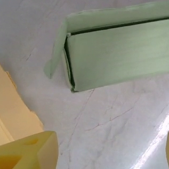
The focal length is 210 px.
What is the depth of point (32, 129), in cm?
20.3
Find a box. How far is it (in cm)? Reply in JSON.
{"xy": [156, 44], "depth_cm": 14.4}
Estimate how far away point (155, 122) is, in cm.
25.0
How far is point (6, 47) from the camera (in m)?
0.225
